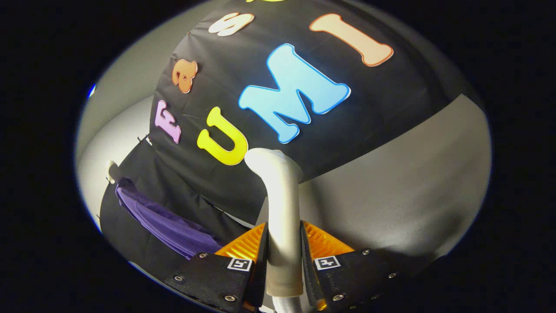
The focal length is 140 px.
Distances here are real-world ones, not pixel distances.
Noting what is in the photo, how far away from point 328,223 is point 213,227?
1.089m

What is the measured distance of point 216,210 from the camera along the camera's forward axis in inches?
39.25

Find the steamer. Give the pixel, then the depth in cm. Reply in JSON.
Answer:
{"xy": [282, 208], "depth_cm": 12.9}

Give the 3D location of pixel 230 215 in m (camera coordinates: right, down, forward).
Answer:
(-0.425, 0.512, 1.055)

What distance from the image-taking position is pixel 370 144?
18.16 inches

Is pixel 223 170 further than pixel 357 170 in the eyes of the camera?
Yes

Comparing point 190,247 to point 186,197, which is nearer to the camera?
point 190,247

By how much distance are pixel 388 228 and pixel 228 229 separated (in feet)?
3.807

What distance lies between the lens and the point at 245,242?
0.097 metres

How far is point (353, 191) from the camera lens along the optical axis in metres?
0.187

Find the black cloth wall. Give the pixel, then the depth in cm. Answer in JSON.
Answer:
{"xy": [382, 100], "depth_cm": 35.0}

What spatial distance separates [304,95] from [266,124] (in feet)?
0.659

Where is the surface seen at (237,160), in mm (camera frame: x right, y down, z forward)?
(-233, -11, 720)

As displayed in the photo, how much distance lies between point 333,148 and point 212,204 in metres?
1.011

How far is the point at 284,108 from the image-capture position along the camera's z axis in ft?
1.600

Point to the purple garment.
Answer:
(165, 221)

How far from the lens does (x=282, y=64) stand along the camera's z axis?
1.242 feet

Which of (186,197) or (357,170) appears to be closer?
(357,170)

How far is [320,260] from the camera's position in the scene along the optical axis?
0.212 ft

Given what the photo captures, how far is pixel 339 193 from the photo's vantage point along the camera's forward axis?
0.677 feet
